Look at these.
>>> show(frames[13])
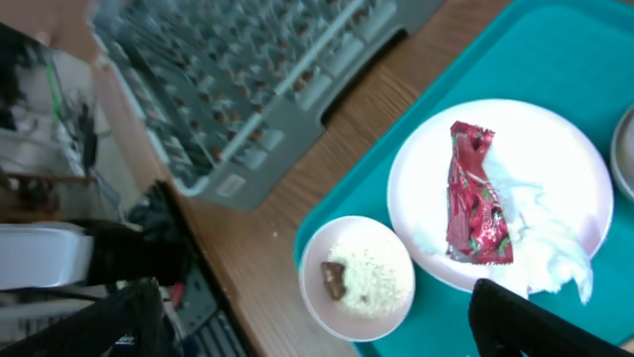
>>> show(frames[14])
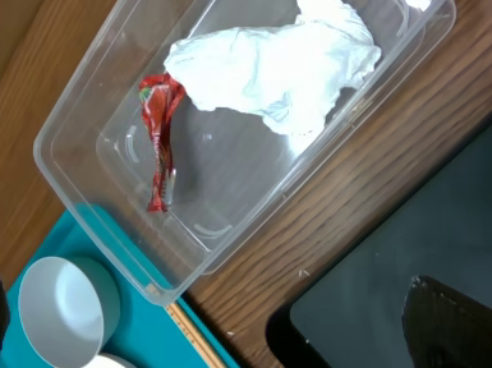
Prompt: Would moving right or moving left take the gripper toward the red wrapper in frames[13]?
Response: right

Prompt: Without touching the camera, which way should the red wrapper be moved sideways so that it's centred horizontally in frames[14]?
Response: right

